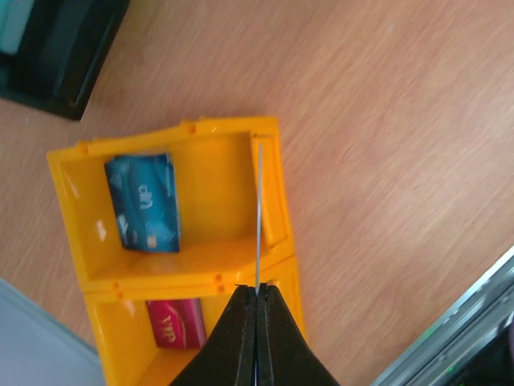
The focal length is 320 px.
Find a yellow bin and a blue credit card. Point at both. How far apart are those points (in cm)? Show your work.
Yellow bin: at (213, 152), depth ≈ 29.8 cm
Blue credit card: at (141, 180), depth ≈ 28.7 cm
Difference in the image plane ≈ 6.9 cm
Depth difference = 29.8 − 28.7 = 1.1 cm
Straight-line distance = √(difference in the image plane² + depth difference²) = √(6.9² + 1.1²) = 7.0 cm
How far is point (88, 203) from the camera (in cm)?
27.0
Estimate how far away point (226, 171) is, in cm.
30.0
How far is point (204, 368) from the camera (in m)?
0.054
